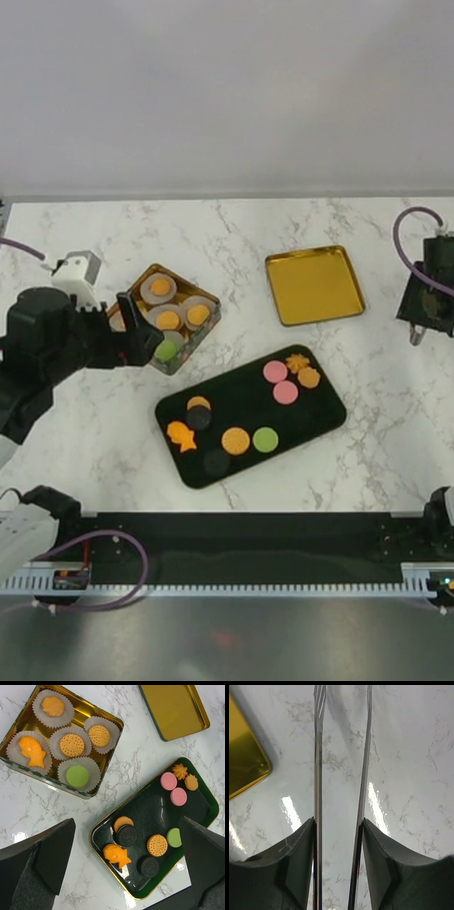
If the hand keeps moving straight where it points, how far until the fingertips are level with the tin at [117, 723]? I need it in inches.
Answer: 11.1 inches
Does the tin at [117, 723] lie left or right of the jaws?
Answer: left
